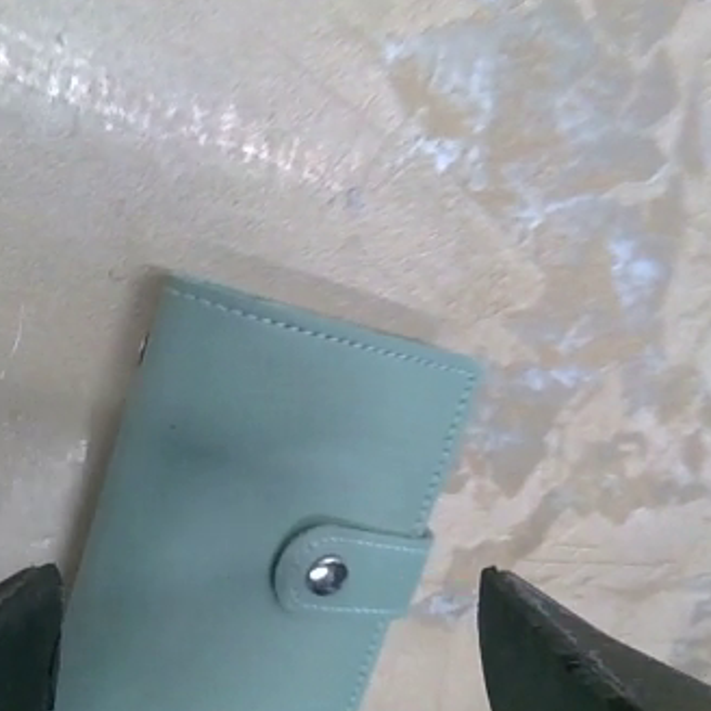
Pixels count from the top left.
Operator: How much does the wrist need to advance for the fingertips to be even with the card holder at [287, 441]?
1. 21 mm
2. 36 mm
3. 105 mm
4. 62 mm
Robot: 2
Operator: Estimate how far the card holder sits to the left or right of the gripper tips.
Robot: 3 mm right.
